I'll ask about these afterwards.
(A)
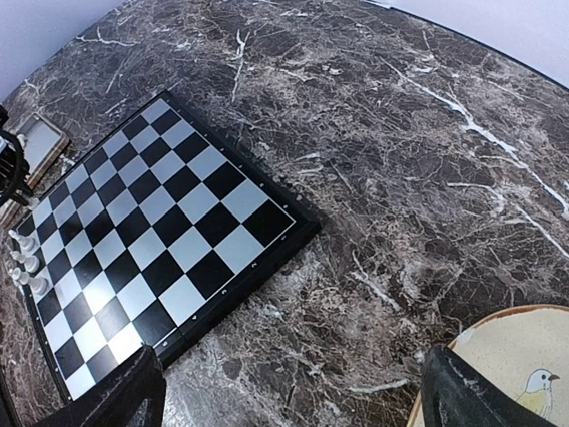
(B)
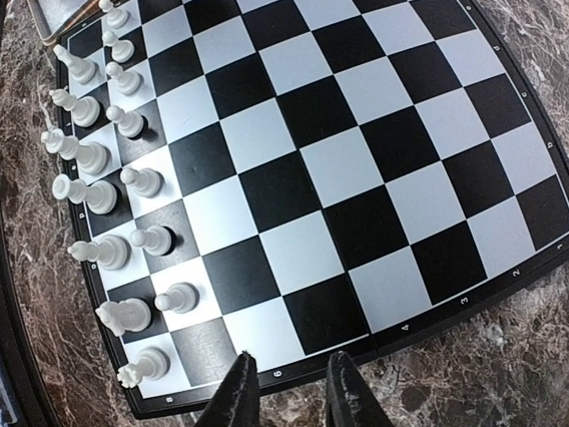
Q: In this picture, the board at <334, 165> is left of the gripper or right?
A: right
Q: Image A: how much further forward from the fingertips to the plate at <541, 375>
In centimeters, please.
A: 4.3
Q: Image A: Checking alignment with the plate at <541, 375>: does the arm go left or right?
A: right
